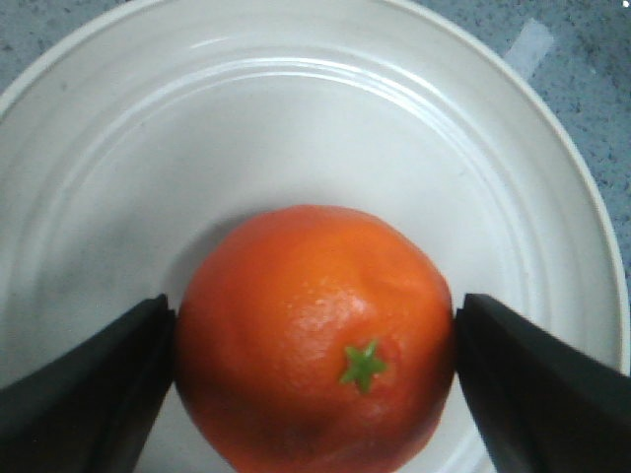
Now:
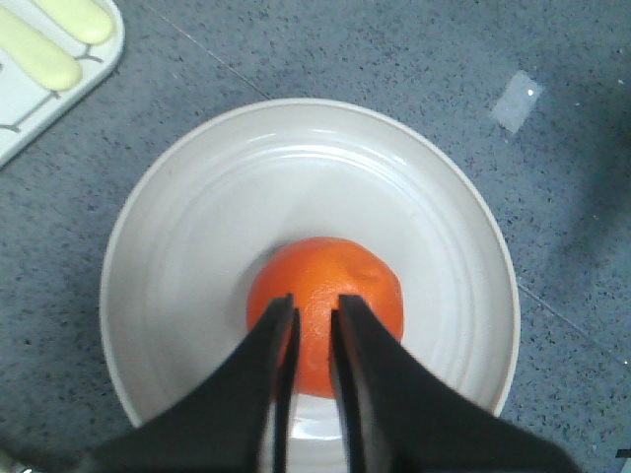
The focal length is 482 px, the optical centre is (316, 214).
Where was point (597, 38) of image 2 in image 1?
out of view
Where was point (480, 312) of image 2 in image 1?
[553, 326]
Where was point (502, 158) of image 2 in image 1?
[587, 95]
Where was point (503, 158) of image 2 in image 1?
[589, 95]
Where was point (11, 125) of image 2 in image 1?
out of view
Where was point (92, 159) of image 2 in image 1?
out of view
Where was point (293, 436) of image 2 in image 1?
out of view
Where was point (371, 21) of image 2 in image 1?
out of view
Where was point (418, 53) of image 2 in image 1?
out of view
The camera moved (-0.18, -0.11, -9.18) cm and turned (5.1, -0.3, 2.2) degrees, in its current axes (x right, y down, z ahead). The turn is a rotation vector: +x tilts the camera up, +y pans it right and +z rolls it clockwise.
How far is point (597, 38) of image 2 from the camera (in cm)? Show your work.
In image 1: out of view, so can't triangulate
Depth by eye ≈ 34.3 cm
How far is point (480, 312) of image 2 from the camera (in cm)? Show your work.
In image 1: (553, 326)
Lens distortion: small
With the camera's turn undone = (553, 326) rotated by (-5.1, 0.3, -2.2) degrees = (567, 363)
Disparity in x = 567 − 480 = 87 px
Pixels from centre = 567 − 316 = 251 px
Depth = (focal length × move right − pixels from centre × move ahead) / disparity = (482 × (-0.18) − 251 × (-9.18)) / 87 = (-86.76 − (-2304.18)) / 87 = 2217.42 / 87 = 25.5 cm
